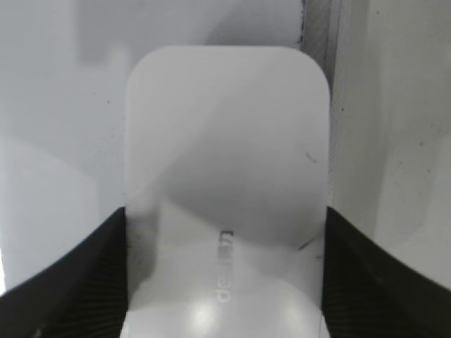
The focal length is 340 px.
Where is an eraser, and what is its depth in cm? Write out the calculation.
Position in the image: (226, 190)
Opposite edges: (127, 191), (327, 191)
Apparent size = 327 − 127 = 200 px
True size ≈ 6.0 cm
Distance = focal length × true size / apparent size = 340 × 6.0 / 200 = 10.2 cm
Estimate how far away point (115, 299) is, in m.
0.094
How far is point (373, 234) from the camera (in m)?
0.156
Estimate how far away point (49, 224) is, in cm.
14.7
